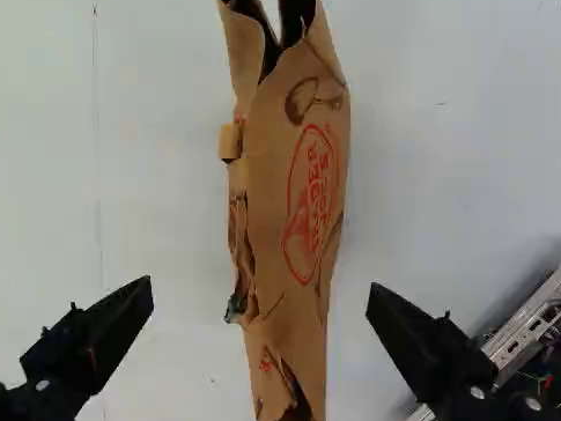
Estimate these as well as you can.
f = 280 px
(1) Identify the one closer to the camera: the brown paper grocery bag at (324, 109) or point (64, 139).
Solution: brown paper grocery bag at (324, 109)
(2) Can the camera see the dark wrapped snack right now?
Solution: nope
